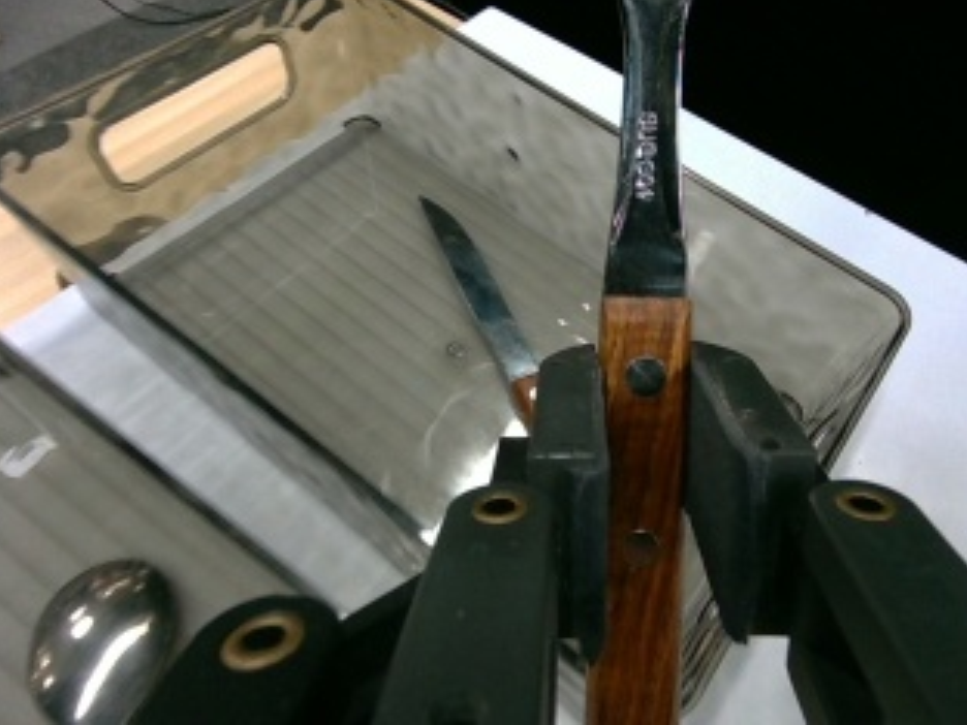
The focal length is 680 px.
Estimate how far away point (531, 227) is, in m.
0.310
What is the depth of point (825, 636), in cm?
6.7
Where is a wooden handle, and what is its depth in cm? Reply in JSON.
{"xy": [633, 680], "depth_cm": 9.2}
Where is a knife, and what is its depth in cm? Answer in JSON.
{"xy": [500, 333], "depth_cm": 27.6}
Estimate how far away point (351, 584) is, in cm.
22.1
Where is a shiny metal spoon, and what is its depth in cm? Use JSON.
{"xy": [103, 630], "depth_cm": 20.0}
